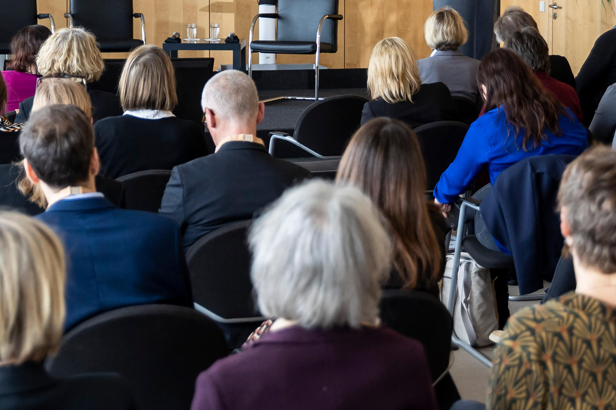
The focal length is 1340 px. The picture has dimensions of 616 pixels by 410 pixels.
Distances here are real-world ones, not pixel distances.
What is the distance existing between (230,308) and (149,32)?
849cm

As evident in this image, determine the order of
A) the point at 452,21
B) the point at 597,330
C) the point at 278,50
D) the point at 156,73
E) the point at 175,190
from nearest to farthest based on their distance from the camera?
the point at 597,330
the point at 175,190
the point at 156,73
the point at 452,21
the point at 278,50

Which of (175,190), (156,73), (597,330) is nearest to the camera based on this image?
(597,330)

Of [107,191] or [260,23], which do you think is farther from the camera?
[260,23]

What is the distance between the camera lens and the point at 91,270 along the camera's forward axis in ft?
10.2

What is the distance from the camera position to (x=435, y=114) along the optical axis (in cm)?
607

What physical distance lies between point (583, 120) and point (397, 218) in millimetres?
4018

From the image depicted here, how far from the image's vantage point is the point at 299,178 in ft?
13.5

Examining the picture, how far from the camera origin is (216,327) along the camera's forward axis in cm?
295

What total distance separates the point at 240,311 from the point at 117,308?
0.83 m

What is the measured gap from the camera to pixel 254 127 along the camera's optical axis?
4.21 metres

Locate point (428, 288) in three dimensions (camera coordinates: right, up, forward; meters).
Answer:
(0.31, -0.22, 3.50)

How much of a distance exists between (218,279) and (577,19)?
26.2ft

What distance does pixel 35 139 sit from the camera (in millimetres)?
3238

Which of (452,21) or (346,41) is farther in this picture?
(346,41)

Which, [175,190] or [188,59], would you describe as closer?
[175,190]

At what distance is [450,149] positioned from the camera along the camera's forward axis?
5.84m

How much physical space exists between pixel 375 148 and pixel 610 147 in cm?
66

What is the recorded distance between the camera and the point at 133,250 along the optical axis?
10.3 ft

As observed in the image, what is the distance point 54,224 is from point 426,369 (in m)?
1.09

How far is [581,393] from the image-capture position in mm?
2318

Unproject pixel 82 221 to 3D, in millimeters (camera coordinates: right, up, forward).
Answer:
(-518, -36, 3098)

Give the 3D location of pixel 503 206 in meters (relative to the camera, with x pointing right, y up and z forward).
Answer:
(0.69, 0.00, 4.73)
